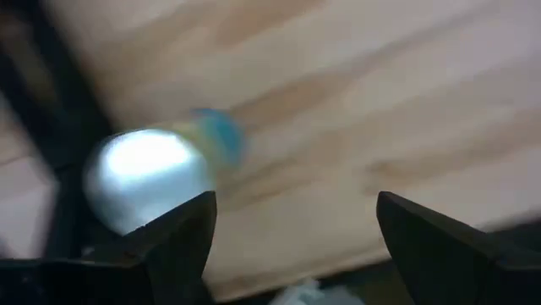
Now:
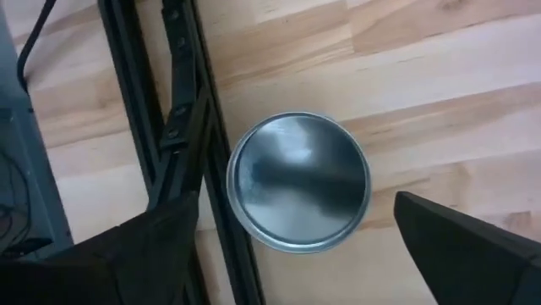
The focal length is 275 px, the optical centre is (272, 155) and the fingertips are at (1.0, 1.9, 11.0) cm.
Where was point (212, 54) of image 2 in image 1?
[84, 69]
